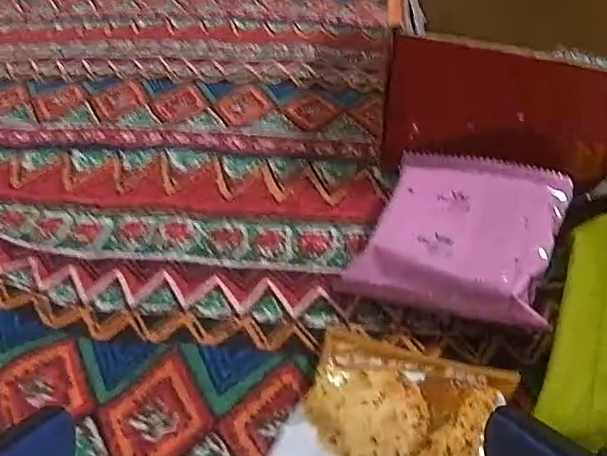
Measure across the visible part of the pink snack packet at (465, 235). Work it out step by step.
Actual span ≈ 6.5 cm
Endpoints: (380, 219), (551, 252)
Span in the image = √((551 − 380)² + (252 − 219)²) = 174 px
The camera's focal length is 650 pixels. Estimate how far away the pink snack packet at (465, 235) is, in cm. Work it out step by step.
Depth = focal length × actual span / span in the image = 650 × 6.5 / 174 = 24.3 cm
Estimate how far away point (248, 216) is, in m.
0.27
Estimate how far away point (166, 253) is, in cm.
24.5
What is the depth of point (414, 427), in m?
0.17
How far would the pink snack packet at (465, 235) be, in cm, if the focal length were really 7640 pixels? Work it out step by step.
Depth = focal length × actual span / span in the image = 7640 × 6.5 / 174 = 285.4 cm
